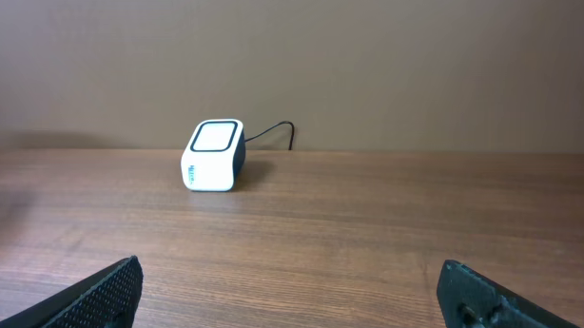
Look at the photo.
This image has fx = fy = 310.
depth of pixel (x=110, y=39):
60.7 cm
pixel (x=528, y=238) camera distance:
36.3 cm
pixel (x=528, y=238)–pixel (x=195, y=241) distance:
40.6 cm
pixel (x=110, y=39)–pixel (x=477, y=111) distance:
71.3 cm
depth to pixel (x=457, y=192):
45.9 cm
